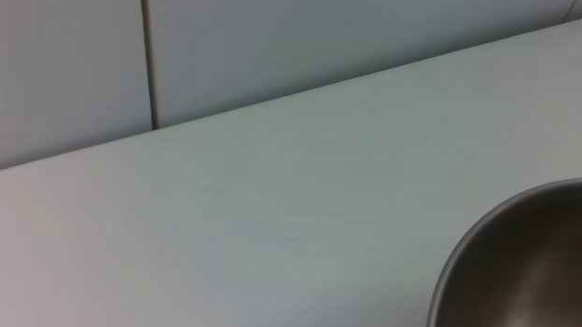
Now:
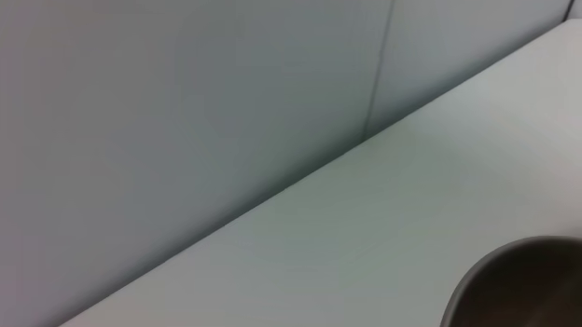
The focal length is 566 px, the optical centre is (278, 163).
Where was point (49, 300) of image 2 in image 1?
[265, 74]
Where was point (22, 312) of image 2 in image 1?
[244, 75]
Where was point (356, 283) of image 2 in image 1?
[550, 134]
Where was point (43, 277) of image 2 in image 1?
[269, 46]
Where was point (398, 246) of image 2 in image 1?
out of view
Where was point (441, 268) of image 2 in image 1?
out of view
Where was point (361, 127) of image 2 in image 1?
[569, 6]
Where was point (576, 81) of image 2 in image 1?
out of view
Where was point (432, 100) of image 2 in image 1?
out of view
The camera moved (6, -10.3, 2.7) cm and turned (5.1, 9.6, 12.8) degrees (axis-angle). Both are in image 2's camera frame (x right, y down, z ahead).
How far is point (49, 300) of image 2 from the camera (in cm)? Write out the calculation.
Same point in image 1: (265, 74)
Lens distortion: small
With the camera's turn undone = (265, 74) rotated by (-5.1, -9.6, -12.8) degrees = (156, 139)
Shift in y = 139 - 300 = -161 px
Pixels from centre = 139 - 163 = -24 px
Depth = (focal length * move down - pixels from centre * move ahead) / shift = (566 * (-10.3) - (-24) * 2.7) / (-161) = (-5829.8 - (-64.8)) / (-161) = -5765 / (-161) = 35.8 cm
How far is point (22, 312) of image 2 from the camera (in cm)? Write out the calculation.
Same point in image 1: (244, 75)
Lens distortion: small
With the camera's turn undone = (244, 75) rotated by (-5.1, -9.6, -12.8) degrees = (135, 145)
Shift in y = 145 - 312 = -167 px
Pixels from centre = 145 - 163 = -18 px
Depth = (focal length * move down - pixels from centre * move ahead) / shift = (566 * (-10.3) - (-18) * 2.7) / (-167) = (-5829.8 - (-48.6)) / (-167) = -5781.2 / (-167) = 34.6 cm
